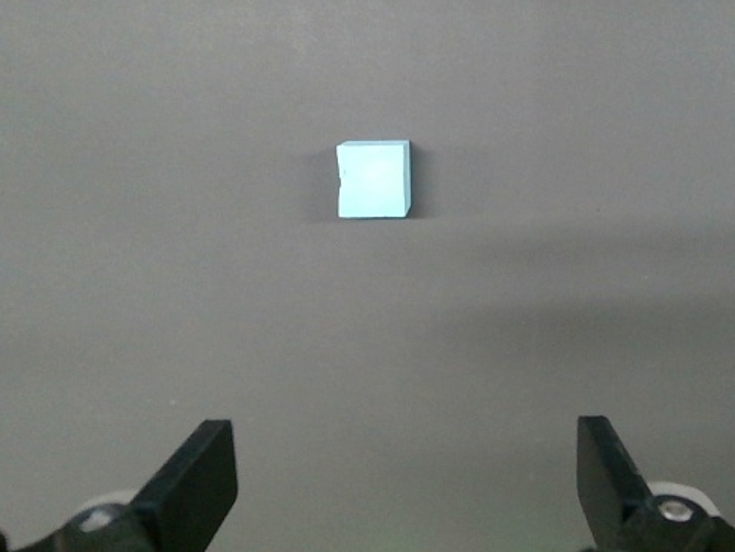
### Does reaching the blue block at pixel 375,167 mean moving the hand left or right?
It's left for the blue block at pixel 375,167.

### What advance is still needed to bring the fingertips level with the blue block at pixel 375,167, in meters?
0.343 meters more.

